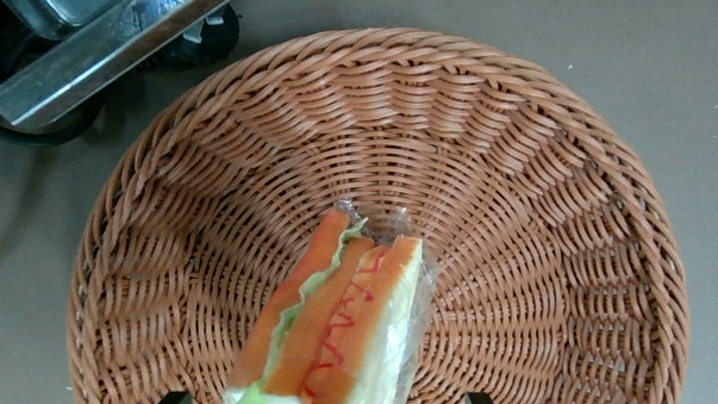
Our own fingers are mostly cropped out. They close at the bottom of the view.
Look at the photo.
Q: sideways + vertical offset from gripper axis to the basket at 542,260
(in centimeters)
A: Right: 10.9 cm, then up: 3.3 cm
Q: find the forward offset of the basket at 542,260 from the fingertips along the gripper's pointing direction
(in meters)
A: 0.096 m
